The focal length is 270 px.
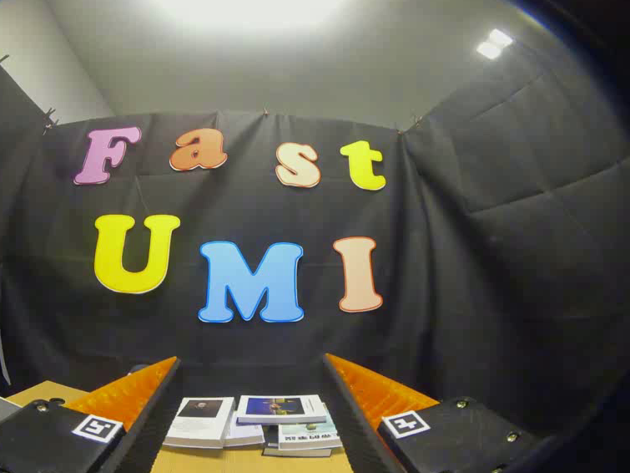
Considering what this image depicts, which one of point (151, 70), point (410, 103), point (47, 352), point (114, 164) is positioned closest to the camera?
point (47, 352)

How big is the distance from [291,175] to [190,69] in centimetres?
209.7

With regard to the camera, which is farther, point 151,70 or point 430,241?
point 151,70

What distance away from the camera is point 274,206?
40.11 inches

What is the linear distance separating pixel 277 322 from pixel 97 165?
105.7 cm

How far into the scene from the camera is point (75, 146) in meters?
0.846

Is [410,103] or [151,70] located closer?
[151,70]

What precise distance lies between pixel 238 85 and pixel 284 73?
48.3 cm

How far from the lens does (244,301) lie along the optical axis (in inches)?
34.09

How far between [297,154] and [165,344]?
100.5 centimetres

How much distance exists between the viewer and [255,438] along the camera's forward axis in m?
0.457

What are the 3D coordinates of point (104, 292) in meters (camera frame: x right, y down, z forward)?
(-0.723, 0.219, 0.731)

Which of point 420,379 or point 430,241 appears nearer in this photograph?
point 420,379

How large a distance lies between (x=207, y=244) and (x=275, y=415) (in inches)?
26.33

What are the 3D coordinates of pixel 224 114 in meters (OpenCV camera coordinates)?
(-0.395, -0.685, 1.148)

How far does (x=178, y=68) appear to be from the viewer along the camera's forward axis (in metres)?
1.945

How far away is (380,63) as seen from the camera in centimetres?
205.1

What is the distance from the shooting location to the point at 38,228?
68.2 centimetres

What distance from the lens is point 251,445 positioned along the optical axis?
1.520ft

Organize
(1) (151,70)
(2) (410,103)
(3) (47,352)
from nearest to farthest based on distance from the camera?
(3) (47,352)
(1) (151,70)
(2) (410,103)

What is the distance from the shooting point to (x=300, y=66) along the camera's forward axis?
2.107 metres

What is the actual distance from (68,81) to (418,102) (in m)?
3.459

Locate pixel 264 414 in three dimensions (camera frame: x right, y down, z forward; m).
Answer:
(-0.099, 0.512, 0.543)
